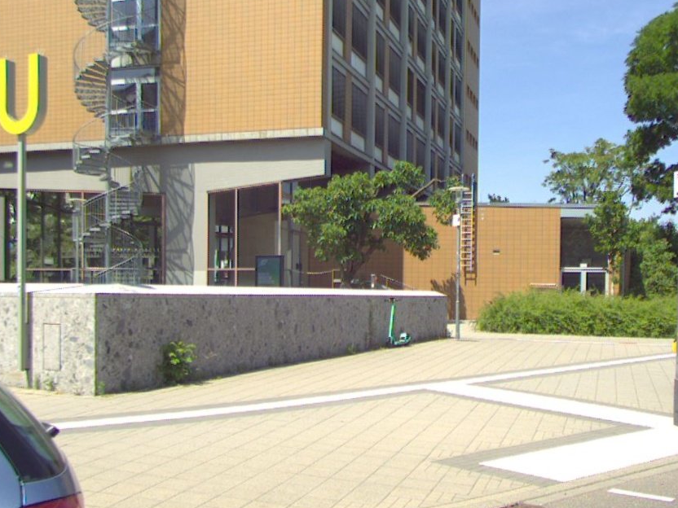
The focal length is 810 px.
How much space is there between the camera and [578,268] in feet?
116

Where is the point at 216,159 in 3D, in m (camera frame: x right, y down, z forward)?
(-5.27, -3.91, 35.34)

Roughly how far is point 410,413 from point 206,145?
27.3 metres

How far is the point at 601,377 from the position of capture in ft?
45.1

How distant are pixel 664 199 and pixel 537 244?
75.5 feet

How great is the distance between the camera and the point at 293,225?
37.7m

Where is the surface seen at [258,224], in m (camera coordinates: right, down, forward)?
(-3.81, -1.32, 38.86)

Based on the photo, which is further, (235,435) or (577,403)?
(577,403)

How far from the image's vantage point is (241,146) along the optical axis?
115 ft

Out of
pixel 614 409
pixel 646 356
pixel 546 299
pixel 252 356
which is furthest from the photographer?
pixel 546 299

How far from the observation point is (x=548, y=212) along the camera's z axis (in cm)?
3528

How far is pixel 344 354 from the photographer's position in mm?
16777

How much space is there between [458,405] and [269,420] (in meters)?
2.67

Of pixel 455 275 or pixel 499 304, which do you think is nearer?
pixel 499 304

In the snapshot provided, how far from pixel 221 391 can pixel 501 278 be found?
26.0 meters

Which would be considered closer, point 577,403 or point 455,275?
point 577,403

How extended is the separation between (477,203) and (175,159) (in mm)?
13400

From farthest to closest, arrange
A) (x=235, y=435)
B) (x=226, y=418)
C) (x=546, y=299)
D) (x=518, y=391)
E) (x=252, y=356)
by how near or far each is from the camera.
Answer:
(x=546, y=299), (x=252, y=356), (x=518, y=391), (x=226, y=418), (x=235, y=435)

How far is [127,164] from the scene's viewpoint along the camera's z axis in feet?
120

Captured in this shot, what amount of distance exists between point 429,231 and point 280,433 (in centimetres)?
2361

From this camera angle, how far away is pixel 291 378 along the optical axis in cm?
1259

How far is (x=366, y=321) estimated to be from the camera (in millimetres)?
18304

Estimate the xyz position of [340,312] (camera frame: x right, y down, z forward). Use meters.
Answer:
(0.03, 1.21, 17.12)
